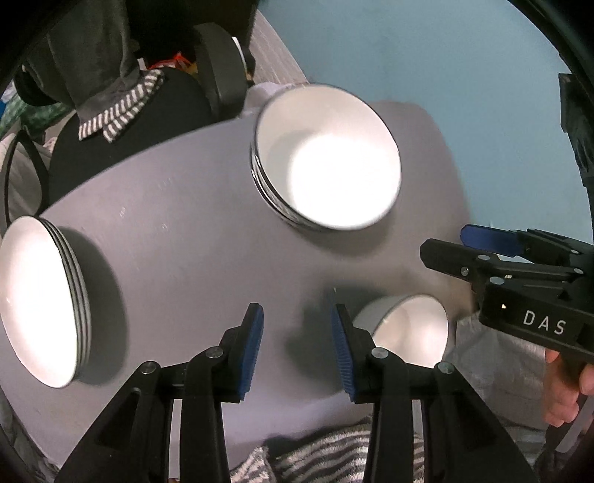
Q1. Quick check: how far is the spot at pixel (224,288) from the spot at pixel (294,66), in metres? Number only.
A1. 0.693

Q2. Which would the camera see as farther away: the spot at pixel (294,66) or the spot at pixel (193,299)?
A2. spot at pixel (294,66)

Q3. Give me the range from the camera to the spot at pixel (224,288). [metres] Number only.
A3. 0.189

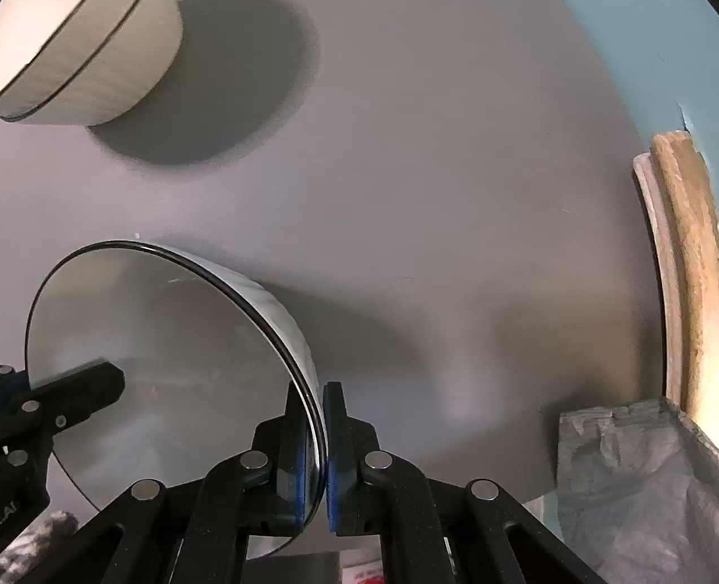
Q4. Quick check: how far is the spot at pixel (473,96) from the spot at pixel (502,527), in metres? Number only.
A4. 0.164

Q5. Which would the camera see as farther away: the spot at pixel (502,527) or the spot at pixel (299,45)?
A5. spot at pixel (299,45)

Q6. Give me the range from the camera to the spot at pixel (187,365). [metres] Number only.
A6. 0.141

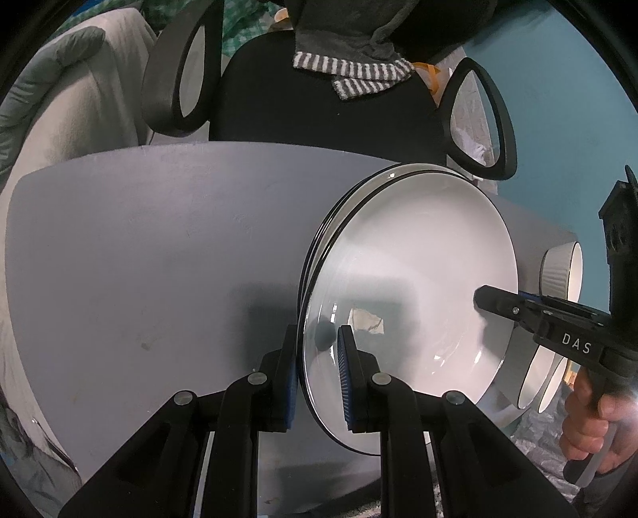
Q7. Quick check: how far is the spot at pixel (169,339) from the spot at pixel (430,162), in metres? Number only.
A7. 0.521

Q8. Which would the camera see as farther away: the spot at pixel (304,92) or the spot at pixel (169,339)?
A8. spot at pixel (304,92)

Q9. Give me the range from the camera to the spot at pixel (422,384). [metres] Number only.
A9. 0.150

